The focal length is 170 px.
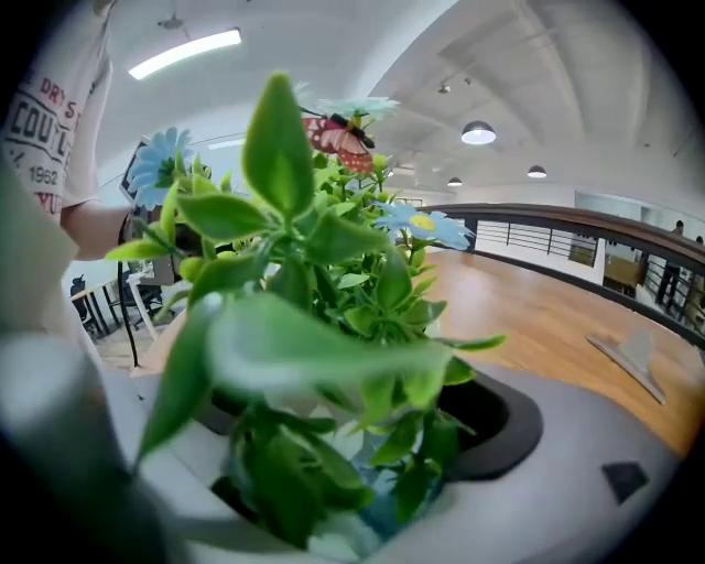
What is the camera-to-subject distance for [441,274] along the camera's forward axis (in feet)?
1.38

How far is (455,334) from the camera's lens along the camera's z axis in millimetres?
199

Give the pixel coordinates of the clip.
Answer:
[633,358]

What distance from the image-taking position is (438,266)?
0.50 meters

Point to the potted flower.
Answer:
[321,288]
